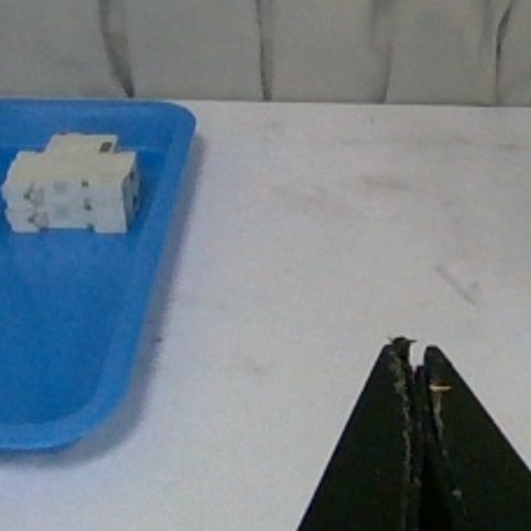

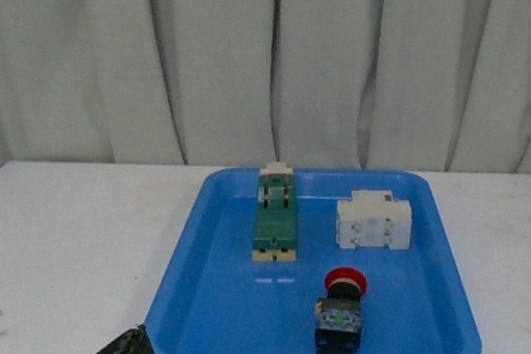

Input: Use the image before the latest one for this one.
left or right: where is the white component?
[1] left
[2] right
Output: [1] left
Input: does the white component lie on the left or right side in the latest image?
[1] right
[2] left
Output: [1] right
